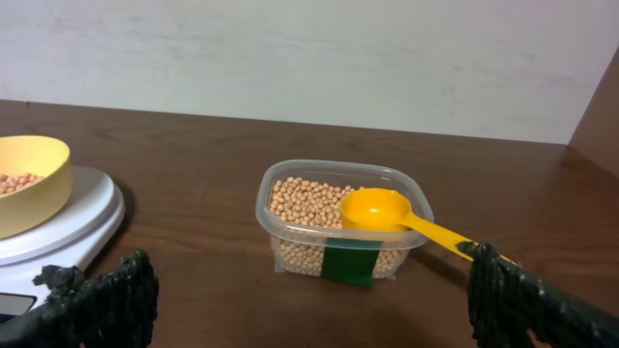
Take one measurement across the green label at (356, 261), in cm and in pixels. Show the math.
Physical size ≈ 4.7 cm
Edges: (324, 255), (374, 265)
Size in pixels = √((374 - 324)² + (265 - 255)²) = 51 px
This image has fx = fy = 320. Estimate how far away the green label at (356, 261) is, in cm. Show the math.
Distance from the camera = focal length × physical size / size in pixels = 320 × 4.7 / 51 = 29.5 cm
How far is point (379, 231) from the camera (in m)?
0.26
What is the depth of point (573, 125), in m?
0.64
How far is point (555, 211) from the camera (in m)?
0.43
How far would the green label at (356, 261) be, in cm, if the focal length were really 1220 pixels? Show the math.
Distance from the camera = focal length × physical size / size in pixels = 1220 × 4.7 / 51 = 112.4 cm
